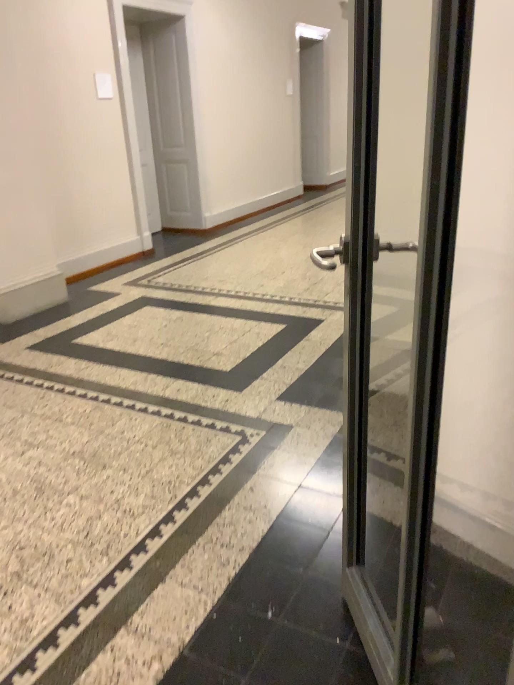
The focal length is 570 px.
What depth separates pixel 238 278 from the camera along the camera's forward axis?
4.99 meters

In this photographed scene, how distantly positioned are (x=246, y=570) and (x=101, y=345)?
2220mm

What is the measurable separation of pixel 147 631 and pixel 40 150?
3916 millimetres

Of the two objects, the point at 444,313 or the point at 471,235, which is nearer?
the point at 444,313

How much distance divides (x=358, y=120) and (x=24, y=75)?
155 inches

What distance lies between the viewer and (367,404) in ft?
7.19

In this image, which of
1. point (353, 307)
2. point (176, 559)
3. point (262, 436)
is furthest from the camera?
point (262, 436)

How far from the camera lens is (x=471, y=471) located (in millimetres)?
1815

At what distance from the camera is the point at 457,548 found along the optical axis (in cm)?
184

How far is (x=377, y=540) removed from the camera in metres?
1.85

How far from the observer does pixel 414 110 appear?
2.46m

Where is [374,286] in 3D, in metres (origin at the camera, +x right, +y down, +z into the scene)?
(0.60, -0.25, 2.88)

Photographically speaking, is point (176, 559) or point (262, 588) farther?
point (176, 559)

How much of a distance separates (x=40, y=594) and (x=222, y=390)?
1444 millimetres

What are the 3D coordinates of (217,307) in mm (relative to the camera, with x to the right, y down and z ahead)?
(-294, -206, 4293)

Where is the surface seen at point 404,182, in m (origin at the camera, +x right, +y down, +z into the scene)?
(0.68, -0.70, 2.61)

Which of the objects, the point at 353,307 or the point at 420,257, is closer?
the point at 420,257

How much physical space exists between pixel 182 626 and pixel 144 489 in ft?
2.27

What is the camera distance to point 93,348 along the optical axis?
12.0 feet

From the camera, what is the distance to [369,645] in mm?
1475

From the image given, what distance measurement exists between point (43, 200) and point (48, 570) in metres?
3.31

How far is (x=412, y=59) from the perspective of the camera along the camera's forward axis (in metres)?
2.36

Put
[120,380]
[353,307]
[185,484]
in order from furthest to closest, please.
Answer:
1. [120,380]
2. [185,484]
3. [353,307]
